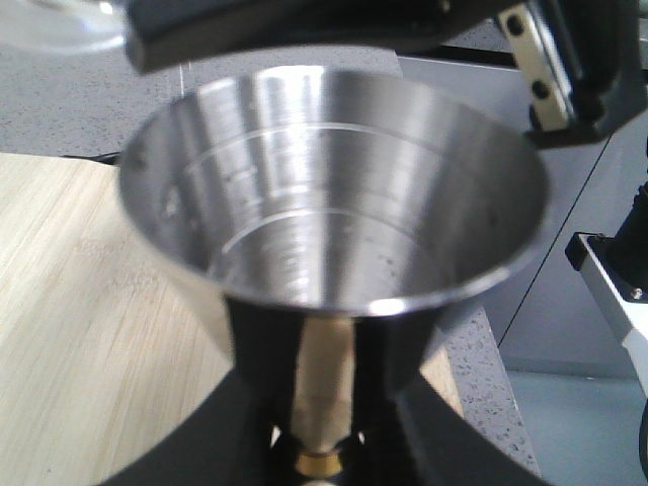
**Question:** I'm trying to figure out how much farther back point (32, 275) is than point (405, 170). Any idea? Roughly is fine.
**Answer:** 4 inches

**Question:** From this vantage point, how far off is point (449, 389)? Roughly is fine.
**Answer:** 7 inches

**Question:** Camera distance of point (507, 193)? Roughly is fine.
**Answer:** 4 inches

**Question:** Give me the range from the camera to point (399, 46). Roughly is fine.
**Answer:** 4 inches

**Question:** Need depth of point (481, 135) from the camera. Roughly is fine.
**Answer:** 4 inches

